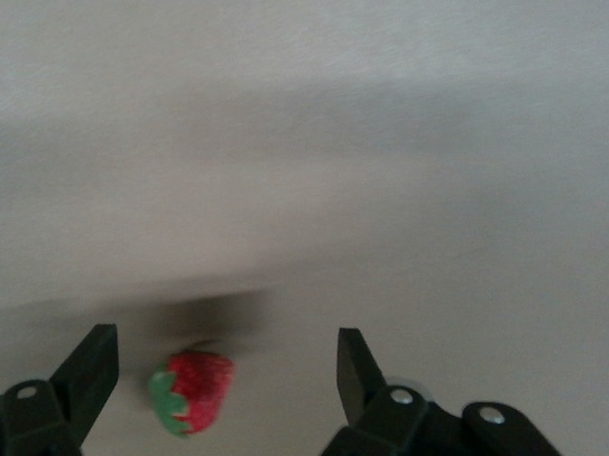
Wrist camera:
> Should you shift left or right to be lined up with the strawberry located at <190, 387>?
left
